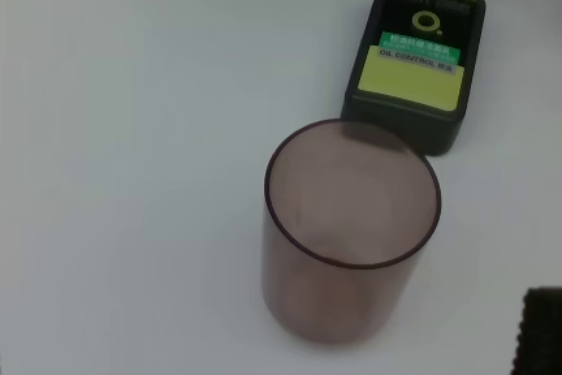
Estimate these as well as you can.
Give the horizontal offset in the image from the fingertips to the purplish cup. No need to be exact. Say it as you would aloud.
five centimetres right
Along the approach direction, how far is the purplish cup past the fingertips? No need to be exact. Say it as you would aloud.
twenty-three centimetres
